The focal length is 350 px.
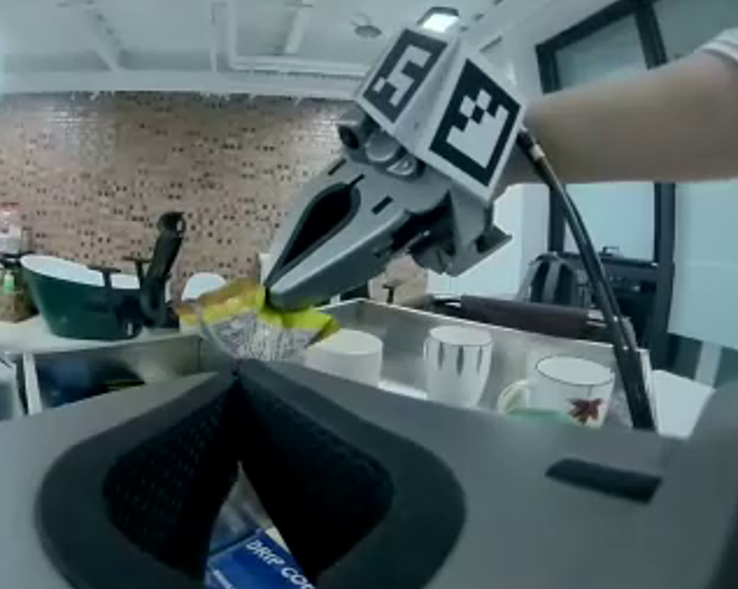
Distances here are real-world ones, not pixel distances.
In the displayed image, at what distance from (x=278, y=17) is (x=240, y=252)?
2218mm

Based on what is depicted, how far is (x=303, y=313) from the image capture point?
0.753ft

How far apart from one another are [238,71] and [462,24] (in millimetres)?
2143

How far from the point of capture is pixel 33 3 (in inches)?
46.62

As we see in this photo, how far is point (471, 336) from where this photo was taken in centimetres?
45.9

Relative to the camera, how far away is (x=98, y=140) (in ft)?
8.05

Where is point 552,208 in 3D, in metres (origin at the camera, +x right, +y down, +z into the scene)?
(1.462, -0.592, 2.786)

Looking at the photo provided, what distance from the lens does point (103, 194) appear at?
2599 mm

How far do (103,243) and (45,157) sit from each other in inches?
44.04

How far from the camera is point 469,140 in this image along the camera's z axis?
177 mm

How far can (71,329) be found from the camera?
2303 millimetres

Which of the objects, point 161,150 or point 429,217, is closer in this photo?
point 429,217

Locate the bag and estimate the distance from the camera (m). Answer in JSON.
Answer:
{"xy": [252, 327], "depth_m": 0.215}

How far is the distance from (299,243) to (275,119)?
11.348 ft

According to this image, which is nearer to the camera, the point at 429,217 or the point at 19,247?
the point at 429,217

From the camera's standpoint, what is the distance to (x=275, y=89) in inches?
115.19

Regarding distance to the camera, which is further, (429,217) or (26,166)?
(26,166)

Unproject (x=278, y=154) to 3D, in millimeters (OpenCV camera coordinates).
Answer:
(-846, -1375, 3230)
